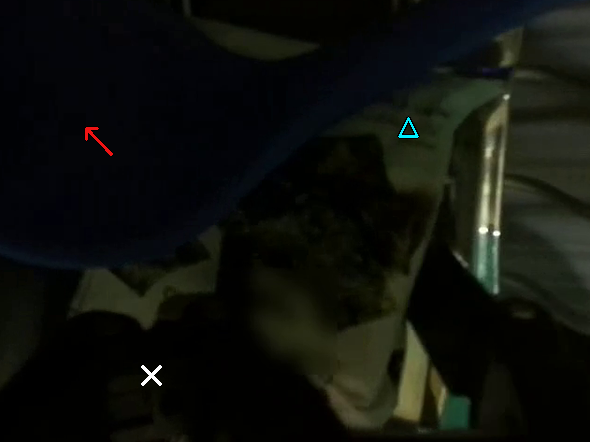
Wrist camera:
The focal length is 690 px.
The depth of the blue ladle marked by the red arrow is 0.147 m.
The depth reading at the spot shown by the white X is 0.114 m.
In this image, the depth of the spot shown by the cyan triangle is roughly 0.152 m.
